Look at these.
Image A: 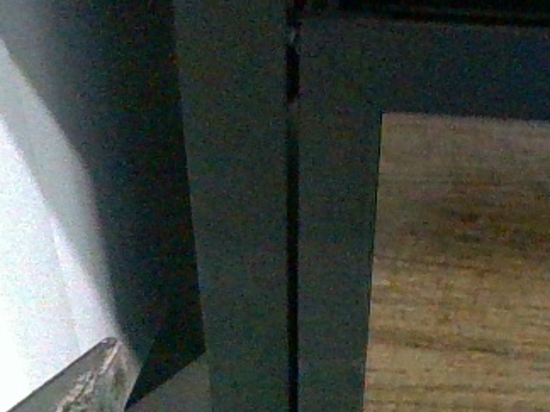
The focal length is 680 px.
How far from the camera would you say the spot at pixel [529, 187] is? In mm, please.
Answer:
237mm.
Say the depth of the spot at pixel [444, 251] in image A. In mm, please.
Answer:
Approximately 259mm.
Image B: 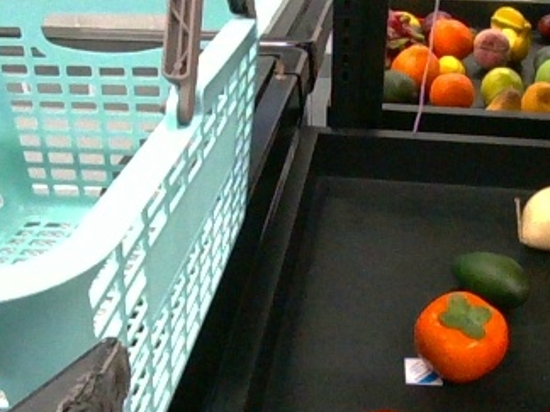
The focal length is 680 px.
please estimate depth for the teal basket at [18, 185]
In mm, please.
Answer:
Estimated at 593mm.
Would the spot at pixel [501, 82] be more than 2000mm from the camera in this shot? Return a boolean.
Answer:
false
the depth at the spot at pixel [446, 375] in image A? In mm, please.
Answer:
I'd estimate 293mm.
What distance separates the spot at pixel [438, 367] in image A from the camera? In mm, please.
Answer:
The camera is 292mm from the spot at pixel [438, 367] in image A.
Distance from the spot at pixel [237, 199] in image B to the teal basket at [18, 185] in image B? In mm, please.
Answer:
About 242mm apart.
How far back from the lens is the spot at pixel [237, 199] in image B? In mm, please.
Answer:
It's 446mm away.
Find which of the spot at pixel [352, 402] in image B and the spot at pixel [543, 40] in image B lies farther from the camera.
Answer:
The spot at pixel [543, 40] in image B is farther.
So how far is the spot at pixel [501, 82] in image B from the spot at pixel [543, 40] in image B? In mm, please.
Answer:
It's about 483mm.
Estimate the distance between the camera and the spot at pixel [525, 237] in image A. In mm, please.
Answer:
250mm or so.
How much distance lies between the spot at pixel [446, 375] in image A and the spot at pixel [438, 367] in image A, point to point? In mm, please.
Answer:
It comes to 6mm.
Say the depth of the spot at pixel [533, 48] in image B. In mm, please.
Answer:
Somewhere near 1531mm.
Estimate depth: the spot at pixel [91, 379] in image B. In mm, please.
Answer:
89mm or so.
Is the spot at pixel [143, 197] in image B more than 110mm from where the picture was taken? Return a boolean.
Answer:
true
